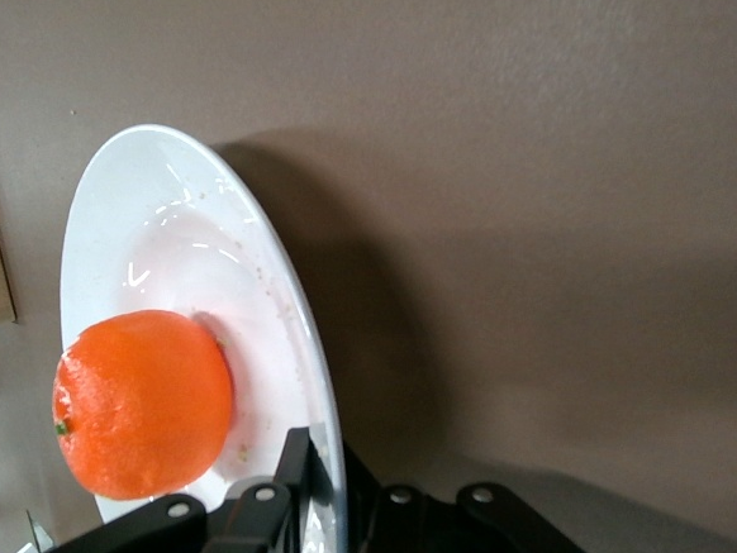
Of the spot at (84, 428) and the spot at (613, 98), the more distant from the viewpoint is the spot at (84, 428).
Measured from the camera, the spot at (13, 327) is 47.2 cm away.
The photo places the spot at (72, 105) at a depth of 27.5 cm.
